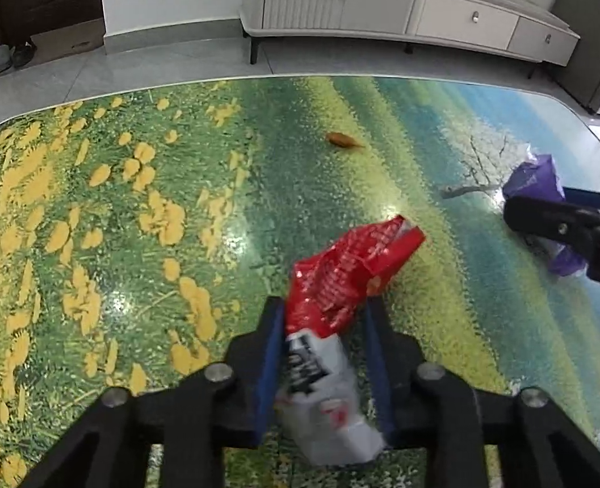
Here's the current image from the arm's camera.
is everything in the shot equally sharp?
no, the gripper fingers and the lower end of the wrapper up close look blurry.

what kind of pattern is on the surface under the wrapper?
a painted scene with yellow flowers and greenery

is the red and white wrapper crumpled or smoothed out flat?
crumpled

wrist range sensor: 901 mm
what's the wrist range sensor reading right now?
901 mm

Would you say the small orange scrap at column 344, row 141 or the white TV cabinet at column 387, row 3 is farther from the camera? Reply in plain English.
Probably the white TV cabinet.

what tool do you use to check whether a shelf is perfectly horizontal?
a spirit level

